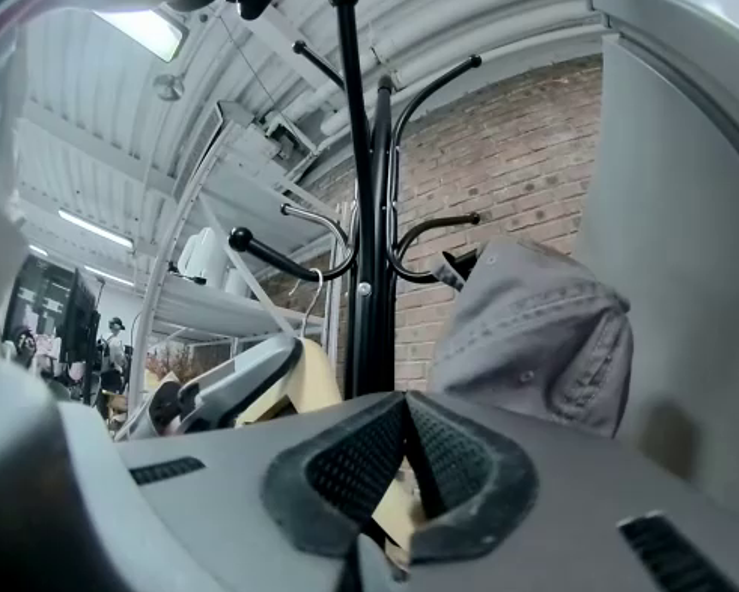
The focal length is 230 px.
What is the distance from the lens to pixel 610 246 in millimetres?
210

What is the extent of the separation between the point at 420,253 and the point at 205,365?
2208mm

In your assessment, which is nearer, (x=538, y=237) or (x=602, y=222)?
(x=602, y=222)

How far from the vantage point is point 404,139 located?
3.493ft

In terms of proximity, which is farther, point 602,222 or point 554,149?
point 554,149

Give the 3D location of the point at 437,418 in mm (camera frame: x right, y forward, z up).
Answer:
(26, 84, -50)

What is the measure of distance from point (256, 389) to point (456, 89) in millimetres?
1442

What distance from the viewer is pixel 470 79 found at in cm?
79.6

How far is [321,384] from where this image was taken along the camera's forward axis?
15.8 centimetres

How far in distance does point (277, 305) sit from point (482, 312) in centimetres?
143.9

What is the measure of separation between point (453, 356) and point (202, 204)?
760 mm

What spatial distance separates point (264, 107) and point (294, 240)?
113.3 cm

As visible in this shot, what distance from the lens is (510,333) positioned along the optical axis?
91mm

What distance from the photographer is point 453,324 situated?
0.403ft

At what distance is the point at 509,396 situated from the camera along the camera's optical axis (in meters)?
0.09

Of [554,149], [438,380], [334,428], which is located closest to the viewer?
[334,428]

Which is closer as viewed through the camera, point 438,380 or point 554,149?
point 438,380

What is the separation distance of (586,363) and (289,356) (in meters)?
0.17

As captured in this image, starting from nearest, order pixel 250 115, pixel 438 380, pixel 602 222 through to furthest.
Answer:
pixel 438 380 → pixel 602 222 → pixel 250 115

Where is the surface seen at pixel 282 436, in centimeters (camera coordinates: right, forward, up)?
(-3.0, 7.1, -4.7)

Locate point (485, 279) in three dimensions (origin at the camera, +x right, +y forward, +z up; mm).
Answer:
(62, 112, 9)

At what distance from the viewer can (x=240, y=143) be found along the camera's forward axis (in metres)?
1.28

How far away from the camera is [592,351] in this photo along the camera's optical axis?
0.243 ft
